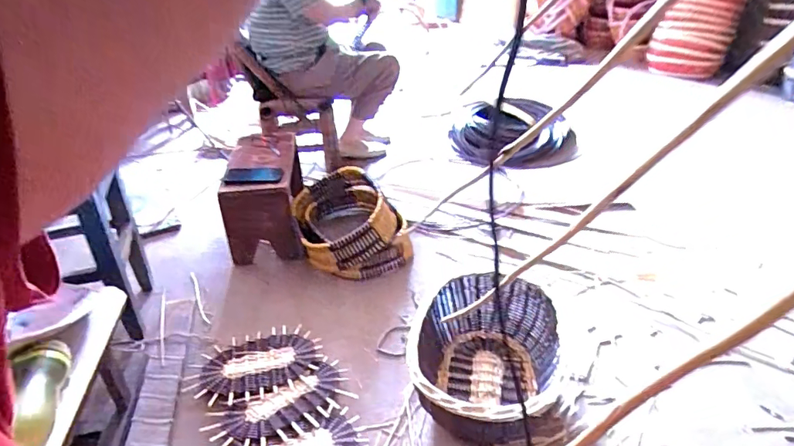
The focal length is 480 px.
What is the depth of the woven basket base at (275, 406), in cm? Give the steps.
Endpoints: (223, 428), (341, 377)
Physical span ≈ 26.7 cm
Span in pixels = √((341 − 223)² + (428 − 377)²) = 129 px
Distance = focal length × physical span ÷ span in pixels = 480 × 26.7 ÷ 129 = 99.3 cm
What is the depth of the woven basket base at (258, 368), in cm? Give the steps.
Endpoints: (198, 377), (319, 350)
Physical span ≈ 28.5 cm
Span in pixels = √((319 − 198)² + (377 − 350)²) = 124 px
Distance = focal length × physical span ÷ span in pixels = 480 × 28.5 ÷ 124 = 110.3 cm
